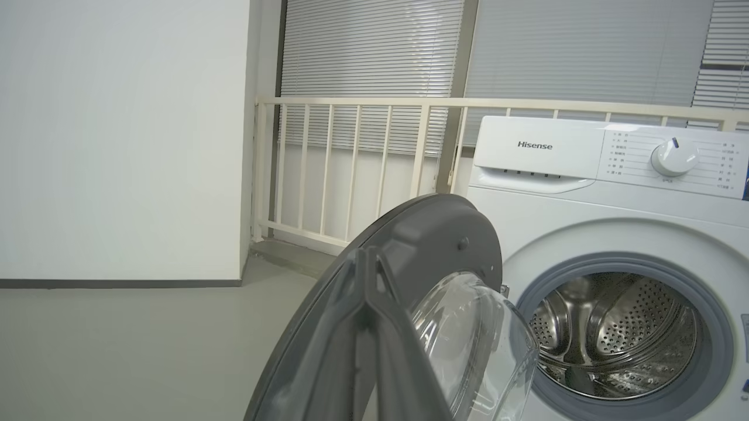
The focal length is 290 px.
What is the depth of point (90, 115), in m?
0.91
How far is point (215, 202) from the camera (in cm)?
114.9
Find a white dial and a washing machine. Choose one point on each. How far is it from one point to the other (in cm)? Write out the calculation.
White dial: pixel (674, 156), depth ≈ 37.9 cm
Washing machine: pixel (607, 197), depth ≈ 41.8 cm
Difference across the image ≈ 9.2 cm
Depth difference = 41.8 - 37.9 = 3.9 cm
Straight-line distance = √(difference across the image² + depth difference²) = √(9.2² + 3.9²) = 10.0 cm
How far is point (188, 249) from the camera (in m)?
1.13
